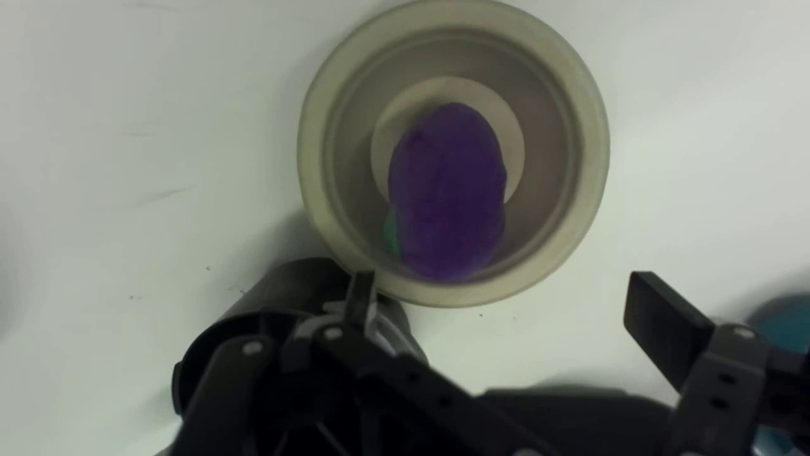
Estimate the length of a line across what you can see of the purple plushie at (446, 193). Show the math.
Real size ≈ 5.2 cm
Edge pixels: (391, 204), (505, 182)
Apparent size = √((505 - 391)² + (204 - 182)²) = 116 px
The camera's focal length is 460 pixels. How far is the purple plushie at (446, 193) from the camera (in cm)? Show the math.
Depth = focal length × real size / apparent size = 460 × 5.2 / 116 = 20.6 cm
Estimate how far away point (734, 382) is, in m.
0.090
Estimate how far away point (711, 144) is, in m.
0.259
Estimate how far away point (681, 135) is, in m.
0.258
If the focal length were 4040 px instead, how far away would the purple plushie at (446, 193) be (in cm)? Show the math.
Depth = focal length × real size / apparent size = 4040 × 5.2 / 116 = 181.1 cm
